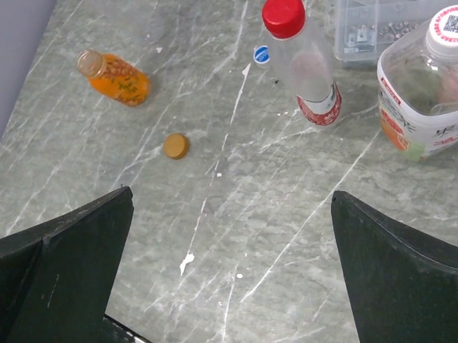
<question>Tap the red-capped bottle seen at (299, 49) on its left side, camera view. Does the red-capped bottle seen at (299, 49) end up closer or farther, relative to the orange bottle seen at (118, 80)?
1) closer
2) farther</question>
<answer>2)</answer>
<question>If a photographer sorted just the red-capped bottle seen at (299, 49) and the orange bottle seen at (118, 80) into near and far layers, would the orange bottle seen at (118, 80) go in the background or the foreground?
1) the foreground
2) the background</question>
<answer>2)</answer>
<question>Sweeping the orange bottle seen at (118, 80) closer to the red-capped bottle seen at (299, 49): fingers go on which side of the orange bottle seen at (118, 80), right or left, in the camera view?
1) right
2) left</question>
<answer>2)</answer>
